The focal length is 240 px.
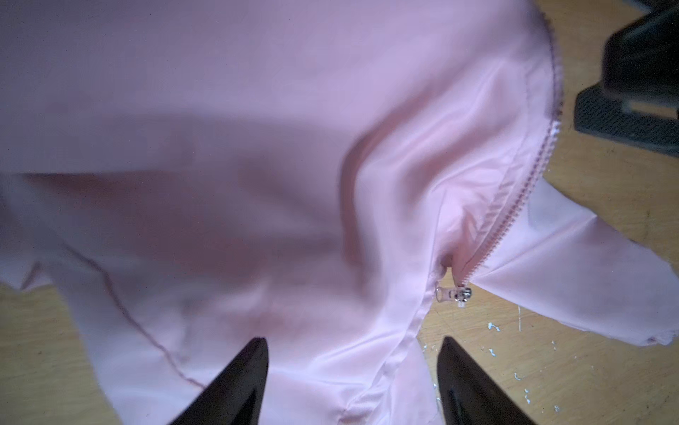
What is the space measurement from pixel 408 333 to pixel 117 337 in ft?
0.54

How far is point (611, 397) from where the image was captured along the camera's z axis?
0.30m

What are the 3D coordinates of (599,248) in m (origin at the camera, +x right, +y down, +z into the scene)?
(0.251, 0.030, 0.239)

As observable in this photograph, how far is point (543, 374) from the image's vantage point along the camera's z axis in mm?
264

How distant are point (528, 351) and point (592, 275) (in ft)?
0.32

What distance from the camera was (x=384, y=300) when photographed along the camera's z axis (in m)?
0.15

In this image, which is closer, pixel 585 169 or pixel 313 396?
pixel 313 396

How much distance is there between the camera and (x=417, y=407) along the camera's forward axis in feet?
0.60

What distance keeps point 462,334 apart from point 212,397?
0.23 meters

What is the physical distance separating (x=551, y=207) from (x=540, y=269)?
0.06 meters

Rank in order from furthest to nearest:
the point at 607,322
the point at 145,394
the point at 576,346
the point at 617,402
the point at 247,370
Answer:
the point at 617,402 → the point at 576,346 → the point at 607,322 → the point at 145,394 → the point at 247,370

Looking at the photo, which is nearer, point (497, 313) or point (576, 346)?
point (497, 313)

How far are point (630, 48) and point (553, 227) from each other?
215mm

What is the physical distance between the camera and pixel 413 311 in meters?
0.16

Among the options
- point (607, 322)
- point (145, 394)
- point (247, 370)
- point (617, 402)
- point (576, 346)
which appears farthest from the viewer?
point (617, 402)

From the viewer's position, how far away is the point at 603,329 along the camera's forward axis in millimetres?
221

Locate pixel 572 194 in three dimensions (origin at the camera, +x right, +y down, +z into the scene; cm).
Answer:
(27.4, -2.6, 29.5)

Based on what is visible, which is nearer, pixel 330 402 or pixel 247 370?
pixel 247 370

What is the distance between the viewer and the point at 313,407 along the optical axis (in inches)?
5.87

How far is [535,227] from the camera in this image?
225 mm

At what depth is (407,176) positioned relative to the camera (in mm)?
135

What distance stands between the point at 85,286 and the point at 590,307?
376mm

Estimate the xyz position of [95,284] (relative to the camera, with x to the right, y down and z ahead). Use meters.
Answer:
(-0.131, 0.032, 0.122)
